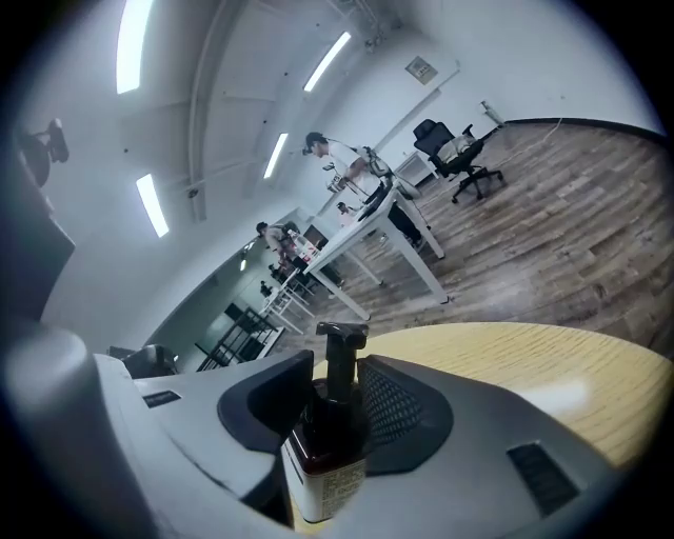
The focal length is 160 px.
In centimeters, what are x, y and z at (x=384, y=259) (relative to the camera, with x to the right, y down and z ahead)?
(81.6, -16.8, 262.3)

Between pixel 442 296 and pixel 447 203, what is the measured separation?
1893 millimetres

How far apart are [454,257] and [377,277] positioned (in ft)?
3.313

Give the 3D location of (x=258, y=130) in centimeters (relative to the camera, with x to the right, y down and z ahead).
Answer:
(-197.7, -355.1, 305.7)

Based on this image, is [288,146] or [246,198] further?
[246,198]

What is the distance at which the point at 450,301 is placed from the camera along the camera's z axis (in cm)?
108.3

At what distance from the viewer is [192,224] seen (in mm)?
3669

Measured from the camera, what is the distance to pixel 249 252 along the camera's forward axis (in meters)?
6.306

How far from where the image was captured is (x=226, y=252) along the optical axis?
13.804ft

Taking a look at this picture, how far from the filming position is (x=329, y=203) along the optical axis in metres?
5.850

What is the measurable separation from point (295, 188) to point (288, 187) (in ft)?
1.223

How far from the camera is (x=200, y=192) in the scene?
308.4 centimetres

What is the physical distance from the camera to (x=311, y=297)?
457.3cm

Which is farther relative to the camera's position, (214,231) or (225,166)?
(214,231)

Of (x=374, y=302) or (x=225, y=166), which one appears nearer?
(x=374, y=302)

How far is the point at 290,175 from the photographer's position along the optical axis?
5629 mm

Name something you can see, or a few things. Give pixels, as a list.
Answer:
- brown bottle [323, 447]

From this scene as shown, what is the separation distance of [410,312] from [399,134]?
4756 millimetres
